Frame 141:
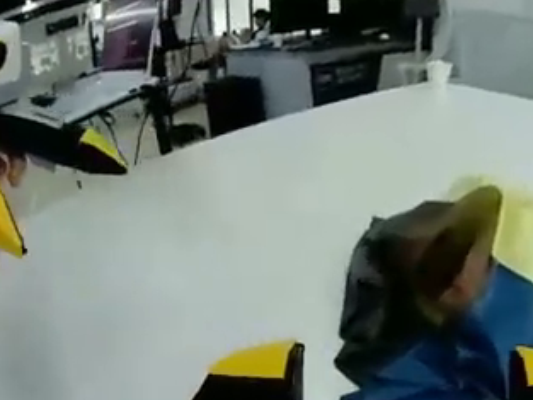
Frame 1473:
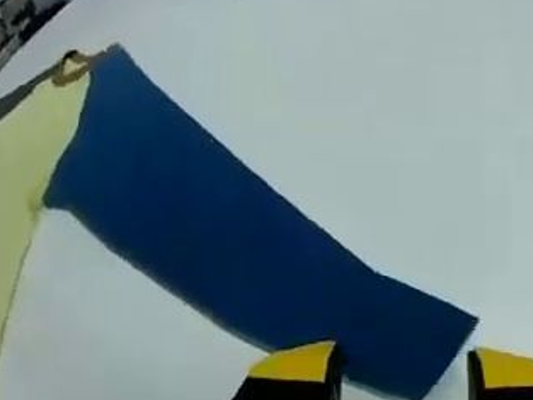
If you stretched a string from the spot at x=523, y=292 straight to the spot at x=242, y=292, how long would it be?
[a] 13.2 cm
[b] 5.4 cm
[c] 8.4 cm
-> a
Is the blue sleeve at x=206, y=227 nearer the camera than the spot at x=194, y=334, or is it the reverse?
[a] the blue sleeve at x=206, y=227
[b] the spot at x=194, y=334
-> b
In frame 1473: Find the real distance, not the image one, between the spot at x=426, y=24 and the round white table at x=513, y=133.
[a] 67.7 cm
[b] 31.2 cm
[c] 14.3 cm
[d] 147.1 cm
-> c
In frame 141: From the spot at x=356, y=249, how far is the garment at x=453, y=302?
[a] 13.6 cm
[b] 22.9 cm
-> a
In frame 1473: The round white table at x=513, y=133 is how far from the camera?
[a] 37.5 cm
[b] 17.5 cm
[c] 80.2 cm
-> b
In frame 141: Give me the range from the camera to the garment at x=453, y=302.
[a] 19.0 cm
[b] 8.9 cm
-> a
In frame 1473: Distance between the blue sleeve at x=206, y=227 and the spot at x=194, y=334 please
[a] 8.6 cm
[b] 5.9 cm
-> b
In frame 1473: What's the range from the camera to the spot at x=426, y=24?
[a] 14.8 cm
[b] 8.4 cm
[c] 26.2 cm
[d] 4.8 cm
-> c
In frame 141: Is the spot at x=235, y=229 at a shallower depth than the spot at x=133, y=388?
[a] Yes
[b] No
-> b
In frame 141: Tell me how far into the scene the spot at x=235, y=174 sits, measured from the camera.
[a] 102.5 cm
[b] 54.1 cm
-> b
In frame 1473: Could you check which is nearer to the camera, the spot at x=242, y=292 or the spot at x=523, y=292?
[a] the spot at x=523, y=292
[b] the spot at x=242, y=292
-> a
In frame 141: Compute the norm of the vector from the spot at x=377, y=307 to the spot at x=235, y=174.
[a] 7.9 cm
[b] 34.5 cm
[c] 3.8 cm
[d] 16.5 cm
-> b
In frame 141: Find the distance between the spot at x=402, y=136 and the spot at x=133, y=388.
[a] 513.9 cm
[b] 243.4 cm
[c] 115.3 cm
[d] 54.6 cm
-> d
